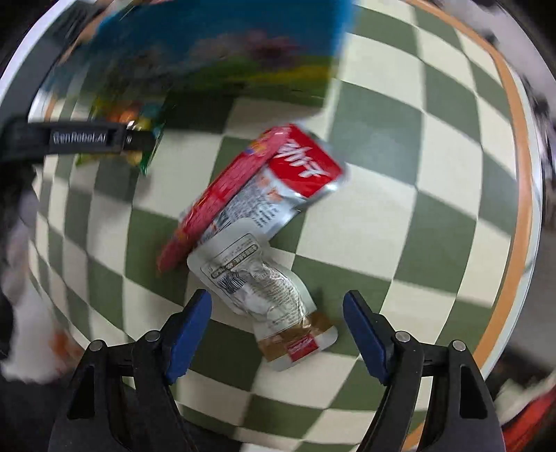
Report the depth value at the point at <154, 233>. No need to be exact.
about 164 millimeters

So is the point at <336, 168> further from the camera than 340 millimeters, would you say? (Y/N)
N

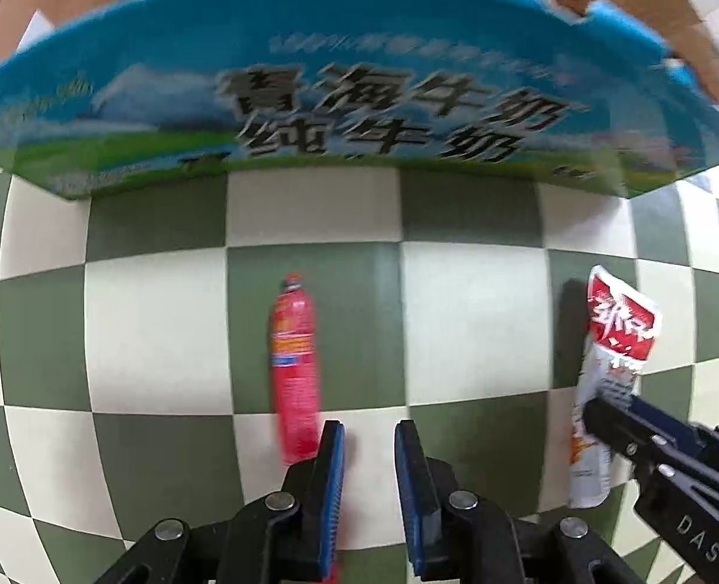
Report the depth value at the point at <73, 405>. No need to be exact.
about 144 millimeters

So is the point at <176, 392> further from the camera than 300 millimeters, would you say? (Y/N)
N

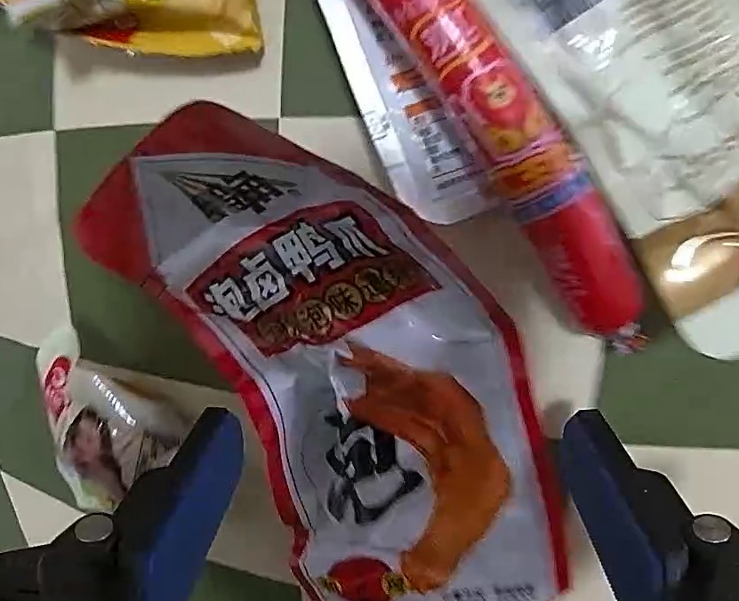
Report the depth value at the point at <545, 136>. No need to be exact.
about 92 millimeters

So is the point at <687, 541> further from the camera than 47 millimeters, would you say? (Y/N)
Y

